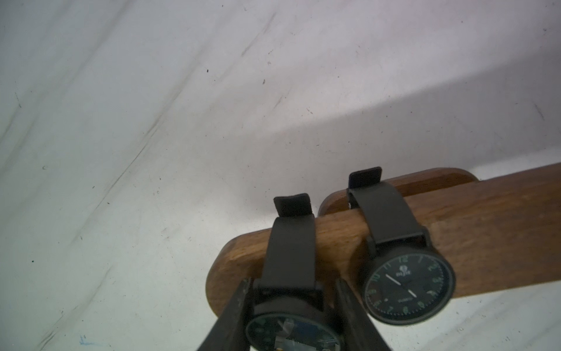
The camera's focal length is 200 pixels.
Q: Along the gripper frame's vertical axis, how far is the wooden stand located at 491,222 from where the gripper points? Round it.
A: 3 centimetres up
Q: Along the gripper frame's vertical axis, how far is the watch located at 406,275 from where the gripper points? Round it.
A: 2 centimetres up
Q: Looking at the image, does the wooden stand located at 491,222 sit to the right of the end effector? True or false?
A: true
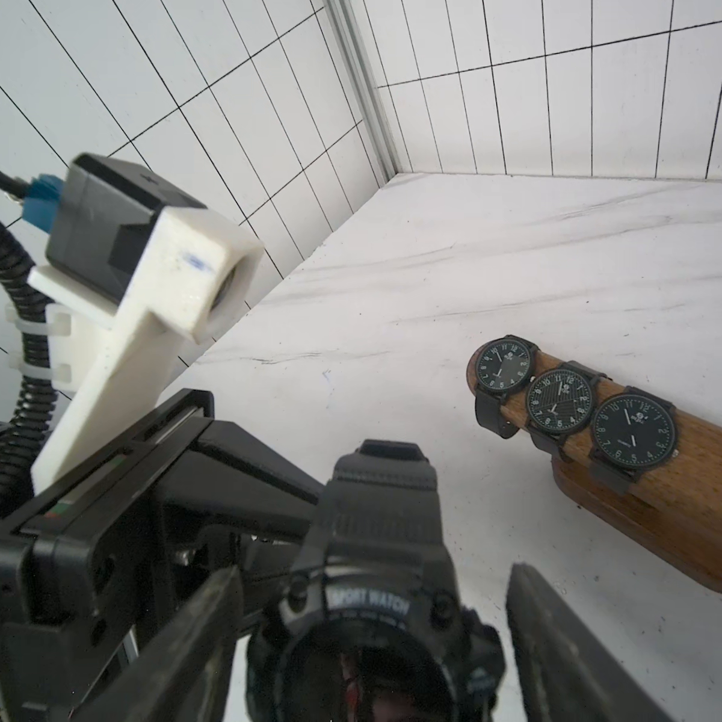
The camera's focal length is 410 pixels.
Q: Looking at the image, does the black watch located at 561,392 sit to the right of the end effector? True or false?
A: true
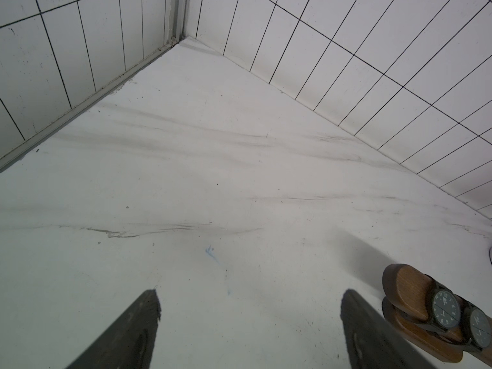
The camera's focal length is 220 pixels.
Q: Looking at the image, does the wooden stand located at 405,301 sit to the right of the end effector? True or false?
A: true
